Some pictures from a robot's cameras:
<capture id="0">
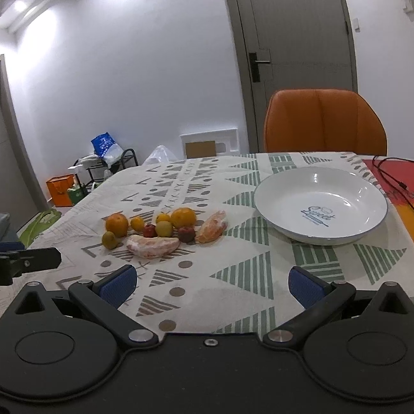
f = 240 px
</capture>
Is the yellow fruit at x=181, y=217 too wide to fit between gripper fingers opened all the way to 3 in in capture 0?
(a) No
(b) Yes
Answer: (a) No
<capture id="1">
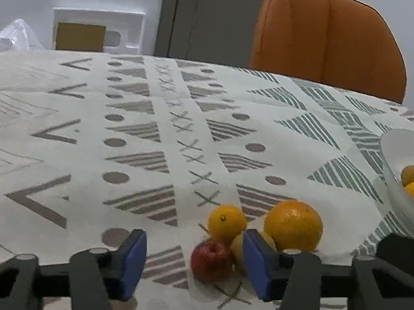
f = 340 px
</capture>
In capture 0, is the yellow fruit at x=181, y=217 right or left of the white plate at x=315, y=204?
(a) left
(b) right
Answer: (a) left
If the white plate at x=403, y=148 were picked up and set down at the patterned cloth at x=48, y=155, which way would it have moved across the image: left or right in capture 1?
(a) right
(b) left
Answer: (b) left
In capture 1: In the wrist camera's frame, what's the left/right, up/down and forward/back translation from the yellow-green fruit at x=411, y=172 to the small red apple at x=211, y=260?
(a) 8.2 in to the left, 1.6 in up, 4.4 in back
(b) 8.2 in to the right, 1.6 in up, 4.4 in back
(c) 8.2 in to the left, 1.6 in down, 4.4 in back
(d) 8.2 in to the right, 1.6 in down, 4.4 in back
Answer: (c) 8.2 in to the left, 1.6 in down, 4.4 in back
